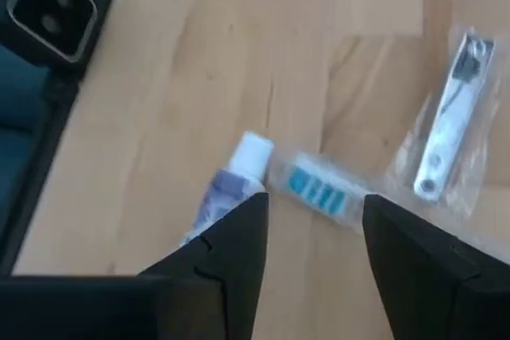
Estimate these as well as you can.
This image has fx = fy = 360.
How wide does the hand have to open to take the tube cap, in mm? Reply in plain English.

Looks like 16 millimetres.

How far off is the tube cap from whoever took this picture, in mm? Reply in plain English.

Depth: 162 millimetres.

